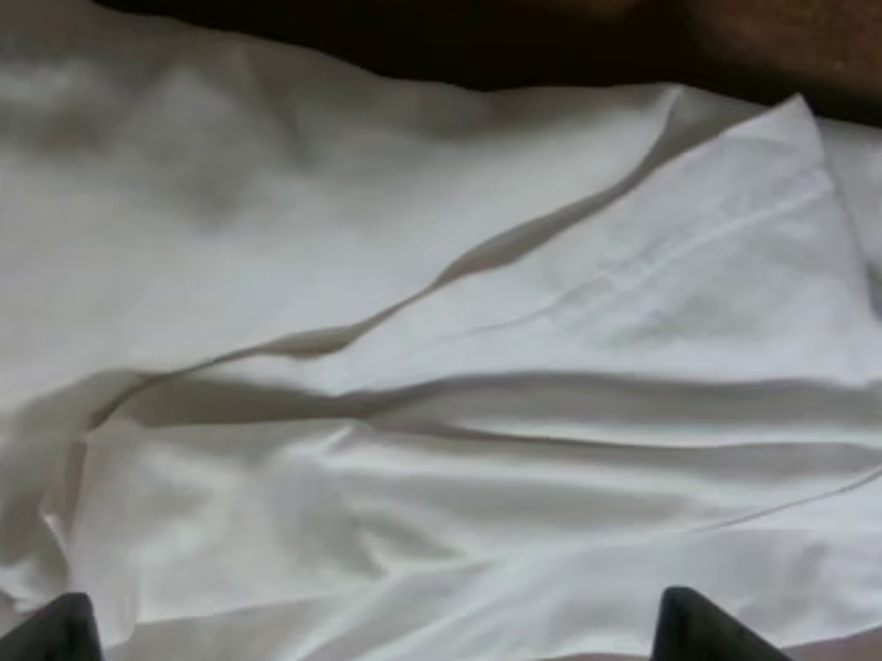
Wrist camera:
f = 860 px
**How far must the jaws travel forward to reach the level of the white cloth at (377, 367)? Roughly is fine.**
8 centimetres

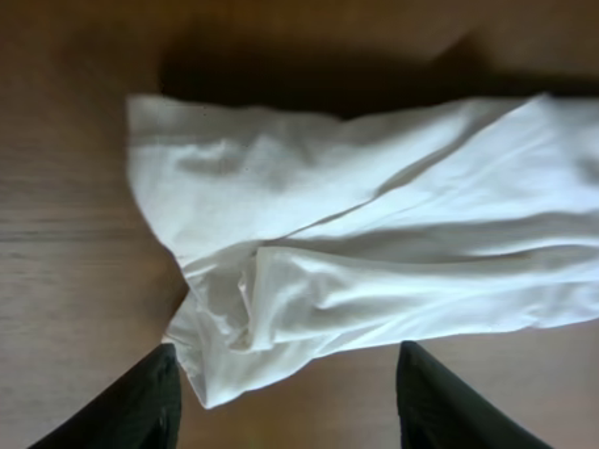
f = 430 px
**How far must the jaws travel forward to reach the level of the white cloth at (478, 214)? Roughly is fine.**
12 centimetres

